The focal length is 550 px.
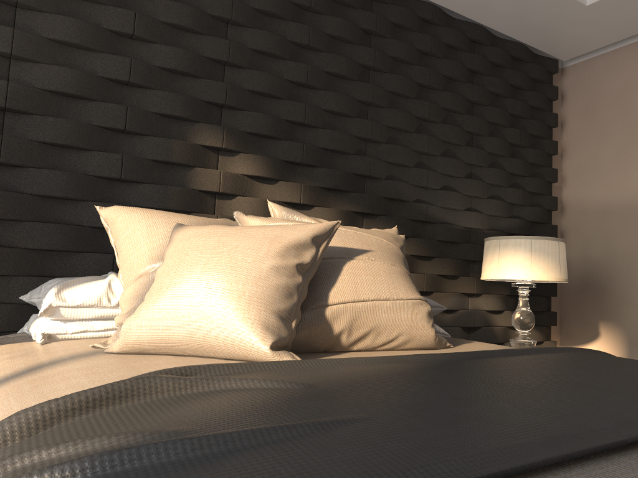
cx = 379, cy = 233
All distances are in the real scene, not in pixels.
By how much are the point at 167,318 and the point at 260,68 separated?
5.32 feet

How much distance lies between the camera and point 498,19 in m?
3.41

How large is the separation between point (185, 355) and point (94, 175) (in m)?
1.13

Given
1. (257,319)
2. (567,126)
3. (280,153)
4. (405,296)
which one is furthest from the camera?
(567,126)

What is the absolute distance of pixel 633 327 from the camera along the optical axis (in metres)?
3.46

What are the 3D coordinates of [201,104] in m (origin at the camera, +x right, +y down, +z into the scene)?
(-0.78, -0.57, 2.40)

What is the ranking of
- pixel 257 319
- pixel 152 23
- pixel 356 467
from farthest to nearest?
pixel 152 23 → pixel 257 319 → pixel 356 467

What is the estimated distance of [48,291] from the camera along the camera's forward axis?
1.76m

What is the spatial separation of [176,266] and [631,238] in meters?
3.02

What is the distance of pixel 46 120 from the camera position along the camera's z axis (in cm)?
204

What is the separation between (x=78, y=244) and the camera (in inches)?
81.9

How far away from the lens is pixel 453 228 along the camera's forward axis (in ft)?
10.6

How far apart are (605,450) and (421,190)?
8.08 feet

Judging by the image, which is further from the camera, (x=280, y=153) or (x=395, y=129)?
(x=395, y=129)

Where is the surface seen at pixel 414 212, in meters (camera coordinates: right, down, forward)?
(0.19, -0.12, 3.07)

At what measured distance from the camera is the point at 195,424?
2.34 ft

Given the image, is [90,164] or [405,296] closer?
[405,296]

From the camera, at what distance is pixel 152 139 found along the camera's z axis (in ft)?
7.44

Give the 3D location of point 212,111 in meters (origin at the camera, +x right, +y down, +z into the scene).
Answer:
(-0.75, -0.54, 2.45)

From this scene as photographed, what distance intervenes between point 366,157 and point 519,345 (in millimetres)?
1286

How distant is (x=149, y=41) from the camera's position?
2292 millimetres

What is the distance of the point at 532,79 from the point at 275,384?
11.1 ft
